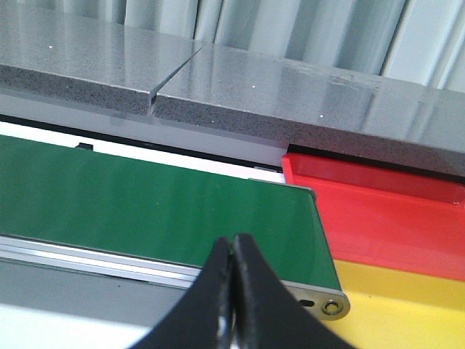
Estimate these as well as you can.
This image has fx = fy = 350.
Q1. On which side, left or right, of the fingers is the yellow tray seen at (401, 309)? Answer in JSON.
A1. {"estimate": "right"}

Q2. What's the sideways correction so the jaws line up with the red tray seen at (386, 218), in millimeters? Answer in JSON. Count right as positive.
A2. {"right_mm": 214}

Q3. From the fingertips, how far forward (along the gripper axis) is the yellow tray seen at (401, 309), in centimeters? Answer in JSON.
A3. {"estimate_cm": 17.3}

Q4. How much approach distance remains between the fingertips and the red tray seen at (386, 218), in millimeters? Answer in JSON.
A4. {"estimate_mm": 335}

